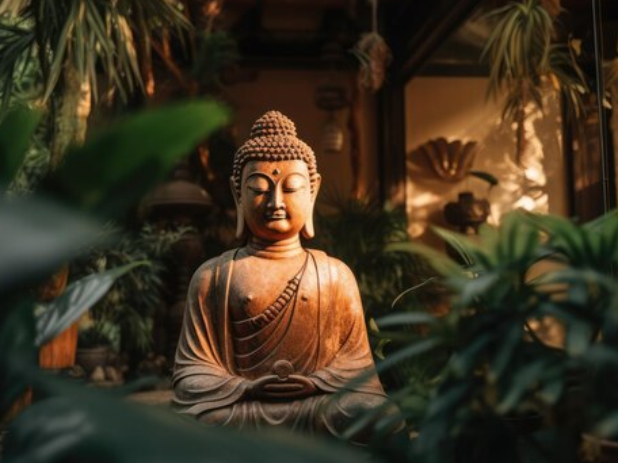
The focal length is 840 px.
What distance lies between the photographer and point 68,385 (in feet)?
2.22

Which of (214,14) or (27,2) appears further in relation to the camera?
(214,14)

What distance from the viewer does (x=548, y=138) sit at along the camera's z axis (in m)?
4.73

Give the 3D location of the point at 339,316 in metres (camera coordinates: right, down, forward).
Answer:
(0.09, 0.24, 2.41)

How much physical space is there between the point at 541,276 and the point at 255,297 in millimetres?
1411

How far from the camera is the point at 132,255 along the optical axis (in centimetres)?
526

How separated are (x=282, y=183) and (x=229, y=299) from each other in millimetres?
370

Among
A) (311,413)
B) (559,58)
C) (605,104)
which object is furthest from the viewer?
(559,58)

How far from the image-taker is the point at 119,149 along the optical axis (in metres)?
0.71

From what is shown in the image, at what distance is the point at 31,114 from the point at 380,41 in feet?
12.9

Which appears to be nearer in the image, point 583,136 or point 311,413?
point 311,413

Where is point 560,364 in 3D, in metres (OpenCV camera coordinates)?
(0.26, 0.14, 0.89)

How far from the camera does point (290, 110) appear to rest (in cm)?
639

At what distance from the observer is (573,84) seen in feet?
13.4

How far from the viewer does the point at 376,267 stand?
5.28 metres

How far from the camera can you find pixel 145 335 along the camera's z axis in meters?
5.39

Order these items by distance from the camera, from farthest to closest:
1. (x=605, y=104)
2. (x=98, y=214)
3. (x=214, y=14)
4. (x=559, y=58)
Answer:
1. (x=214, y=14)
2. (x=559, y=58)
3. (x=605, y=104)
4. (x=98, y=214)

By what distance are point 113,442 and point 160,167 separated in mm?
249

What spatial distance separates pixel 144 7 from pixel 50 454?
3917 mm

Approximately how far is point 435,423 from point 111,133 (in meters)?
0.47

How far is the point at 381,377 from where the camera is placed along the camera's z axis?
3306mm

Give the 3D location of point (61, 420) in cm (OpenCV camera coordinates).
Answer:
(-23, 18, 79)

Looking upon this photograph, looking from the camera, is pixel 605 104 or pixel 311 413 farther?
pixel 605 104
